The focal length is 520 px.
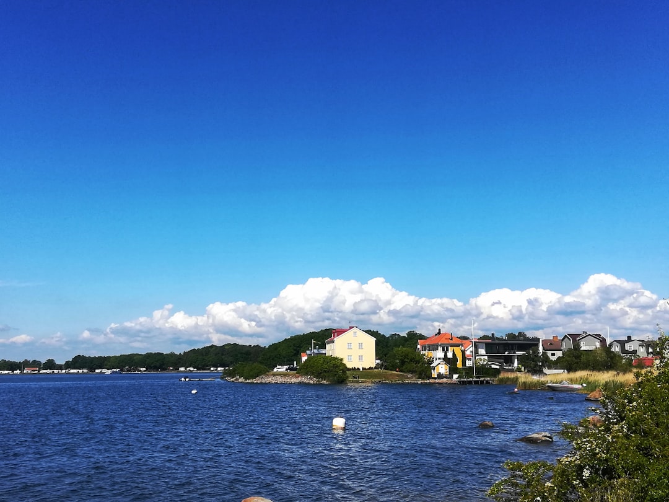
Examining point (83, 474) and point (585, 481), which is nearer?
point (585, 481)

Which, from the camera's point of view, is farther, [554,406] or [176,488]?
[554,406]

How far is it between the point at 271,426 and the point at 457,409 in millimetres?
28000

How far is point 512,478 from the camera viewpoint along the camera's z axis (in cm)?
1964

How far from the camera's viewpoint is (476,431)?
169 ft

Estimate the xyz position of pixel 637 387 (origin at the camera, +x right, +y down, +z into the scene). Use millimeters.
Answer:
(11617, 5209, 19734)

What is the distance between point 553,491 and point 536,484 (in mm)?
559

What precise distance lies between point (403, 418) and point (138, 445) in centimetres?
3098

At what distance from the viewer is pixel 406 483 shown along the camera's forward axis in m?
30.8

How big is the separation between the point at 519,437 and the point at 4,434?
5298 cm

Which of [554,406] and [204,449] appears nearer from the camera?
[204,449]

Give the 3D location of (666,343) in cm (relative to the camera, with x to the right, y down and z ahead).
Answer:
(1336, 371, 2075)

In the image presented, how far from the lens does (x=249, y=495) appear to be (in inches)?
1115

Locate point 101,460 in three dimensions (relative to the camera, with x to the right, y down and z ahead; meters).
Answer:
(-17.84, 15.99, 39.41)

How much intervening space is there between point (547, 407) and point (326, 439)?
1567 inches

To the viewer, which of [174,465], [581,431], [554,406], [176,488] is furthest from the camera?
[554,406]

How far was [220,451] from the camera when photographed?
42.5 m

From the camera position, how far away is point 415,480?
3162cm

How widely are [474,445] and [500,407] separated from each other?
108 feet

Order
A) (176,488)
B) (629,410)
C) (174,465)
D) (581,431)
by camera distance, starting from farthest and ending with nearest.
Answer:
(174,465)
(176,488)
(581,431)
(629,410)

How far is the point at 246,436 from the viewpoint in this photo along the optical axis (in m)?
50.6

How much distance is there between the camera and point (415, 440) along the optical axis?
46781mm

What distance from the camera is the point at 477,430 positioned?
51781 mm
